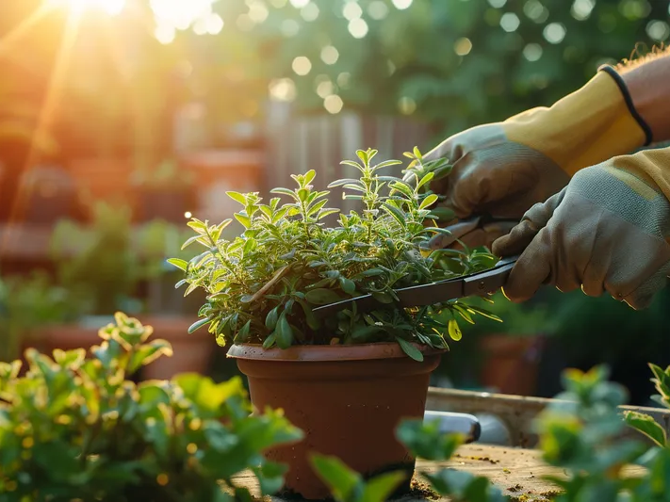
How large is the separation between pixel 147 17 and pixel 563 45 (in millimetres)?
2732

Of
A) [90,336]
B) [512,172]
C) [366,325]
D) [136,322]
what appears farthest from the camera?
[90,336]

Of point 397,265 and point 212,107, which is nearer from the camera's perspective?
point 397,265

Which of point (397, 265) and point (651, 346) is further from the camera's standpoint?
point (651, 346)

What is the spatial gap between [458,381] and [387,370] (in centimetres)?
332

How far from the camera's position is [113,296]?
13.7ft

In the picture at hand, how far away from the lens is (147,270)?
416 cm

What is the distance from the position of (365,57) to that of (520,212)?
12.3 feet

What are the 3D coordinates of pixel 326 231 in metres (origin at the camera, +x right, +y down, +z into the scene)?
(-0.01, -0.03, 0.92)

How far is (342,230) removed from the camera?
903 mm

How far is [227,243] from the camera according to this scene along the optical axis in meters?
0.94

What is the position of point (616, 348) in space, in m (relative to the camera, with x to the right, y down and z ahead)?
(1.47, 0.51, 3.79)

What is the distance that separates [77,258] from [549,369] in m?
2.75

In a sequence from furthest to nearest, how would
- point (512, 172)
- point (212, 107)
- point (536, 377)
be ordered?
point (212, 107), point (536, 377), point (512, 172)

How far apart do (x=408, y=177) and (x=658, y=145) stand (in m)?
0.52

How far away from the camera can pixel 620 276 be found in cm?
97

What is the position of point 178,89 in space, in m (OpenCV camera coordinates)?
(-1.10, -1.13, 5.10)

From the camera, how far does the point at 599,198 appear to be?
959 mm

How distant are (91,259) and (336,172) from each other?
1571 millimetres

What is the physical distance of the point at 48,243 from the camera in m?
4.39

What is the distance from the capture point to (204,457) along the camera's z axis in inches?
18.7

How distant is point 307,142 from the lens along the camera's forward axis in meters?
4.82

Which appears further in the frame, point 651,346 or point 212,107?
point 212,107
